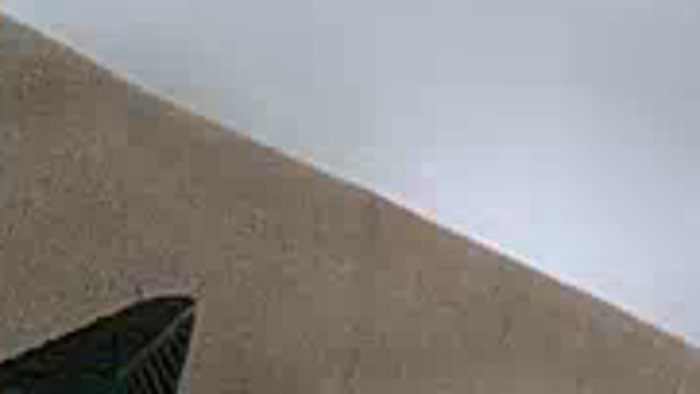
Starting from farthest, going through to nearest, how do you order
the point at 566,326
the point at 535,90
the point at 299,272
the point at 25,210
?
the point at 535,90
the point at 566,326
the point at 299,272
the point at 25,210

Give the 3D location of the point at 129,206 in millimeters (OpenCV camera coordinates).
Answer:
(-75, 2, 315)

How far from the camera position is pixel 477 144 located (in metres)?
0.422

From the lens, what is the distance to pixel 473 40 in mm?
452

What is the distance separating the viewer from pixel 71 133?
314 millimetres

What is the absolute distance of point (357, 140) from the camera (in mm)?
381

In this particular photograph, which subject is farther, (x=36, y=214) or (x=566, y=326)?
(x=566, y=326)

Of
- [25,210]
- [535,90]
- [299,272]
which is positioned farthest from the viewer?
[535,90]

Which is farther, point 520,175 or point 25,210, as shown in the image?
point 520,175

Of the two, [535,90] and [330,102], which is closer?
[330,102]

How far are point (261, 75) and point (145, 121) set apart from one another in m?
0.058

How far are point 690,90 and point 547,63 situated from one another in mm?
151

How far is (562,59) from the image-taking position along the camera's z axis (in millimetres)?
491

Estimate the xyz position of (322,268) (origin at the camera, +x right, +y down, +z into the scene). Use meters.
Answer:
(-0.009, 0.028, 0.349)

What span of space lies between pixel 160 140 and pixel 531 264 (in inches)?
7.37

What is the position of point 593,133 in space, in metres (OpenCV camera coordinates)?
(0.144, -0.037, 0.480)

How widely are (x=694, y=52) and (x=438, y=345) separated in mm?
355

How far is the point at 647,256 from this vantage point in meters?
0.466

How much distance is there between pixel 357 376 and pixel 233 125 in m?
0.111

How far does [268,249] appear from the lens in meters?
0.338

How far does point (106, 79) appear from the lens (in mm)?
324

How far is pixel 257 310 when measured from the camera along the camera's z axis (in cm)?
32.7

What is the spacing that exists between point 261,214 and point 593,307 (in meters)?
0.179
